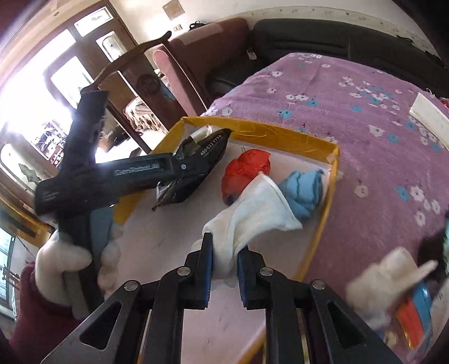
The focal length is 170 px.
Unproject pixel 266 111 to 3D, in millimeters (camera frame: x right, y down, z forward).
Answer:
(75, -139, 262)

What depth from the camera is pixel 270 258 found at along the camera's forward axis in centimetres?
15.0

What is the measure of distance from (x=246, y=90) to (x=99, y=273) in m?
0.392

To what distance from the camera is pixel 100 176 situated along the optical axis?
0.093m

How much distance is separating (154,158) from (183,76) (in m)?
1.177

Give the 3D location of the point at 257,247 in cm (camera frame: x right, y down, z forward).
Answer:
(3.5, 5.3, 16.0)

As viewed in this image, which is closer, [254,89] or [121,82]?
[254,89]

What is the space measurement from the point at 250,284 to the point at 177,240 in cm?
13.9

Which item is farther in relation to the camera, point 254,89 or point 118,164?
point 254,89

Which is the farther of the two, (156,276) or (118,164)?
(156,276)

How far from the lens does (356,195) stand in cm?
15.1

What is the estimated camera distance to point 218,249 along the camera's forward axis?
4.23 inches

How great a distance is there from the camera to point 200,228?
19.2 cm

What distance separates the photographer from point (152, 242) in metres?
0.202

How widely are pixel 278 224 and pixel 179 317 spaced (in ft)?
0.253

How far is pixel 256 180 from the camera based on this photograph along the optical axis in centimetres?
12.9

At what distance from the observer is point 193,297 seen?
0.216ft
